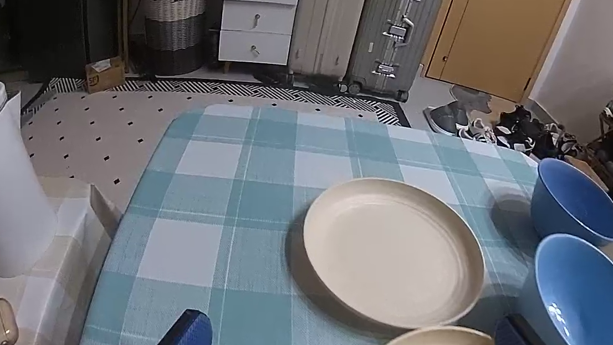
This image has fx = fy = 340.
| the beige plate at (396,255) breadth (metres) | 0.19 |
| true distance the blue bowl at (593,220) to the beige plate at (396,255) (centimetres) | 34 |
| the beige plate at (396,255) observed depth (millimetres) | 353 |
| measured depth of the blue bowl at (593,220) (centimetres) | 43 |
